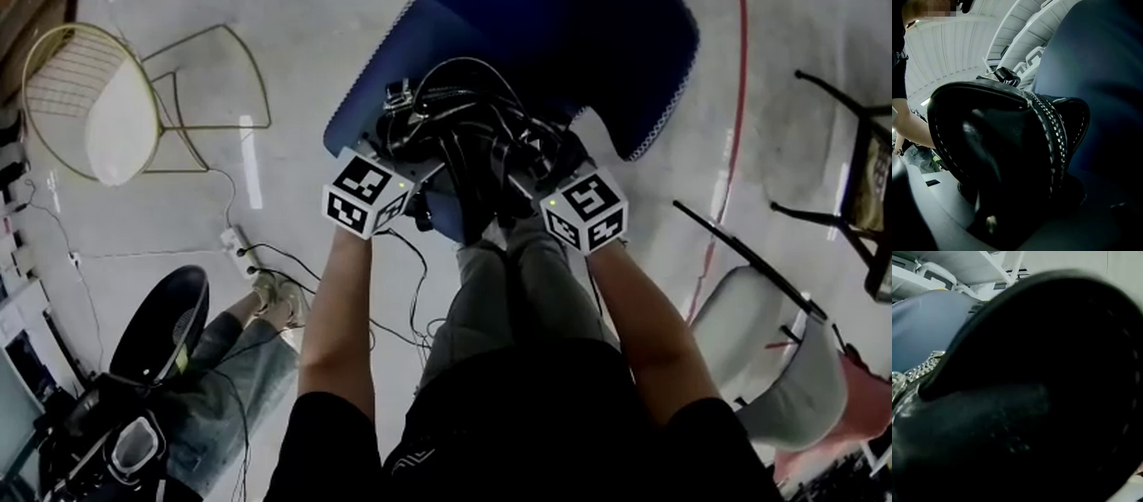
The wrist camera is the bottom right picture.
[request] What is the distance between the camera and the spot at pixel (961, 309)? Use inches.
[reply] 9.5 inches
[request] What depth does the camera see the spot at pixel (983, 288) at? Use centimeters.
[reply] 139.7 centimeters
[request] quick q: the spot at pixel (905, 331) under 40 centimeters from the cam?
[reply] yep
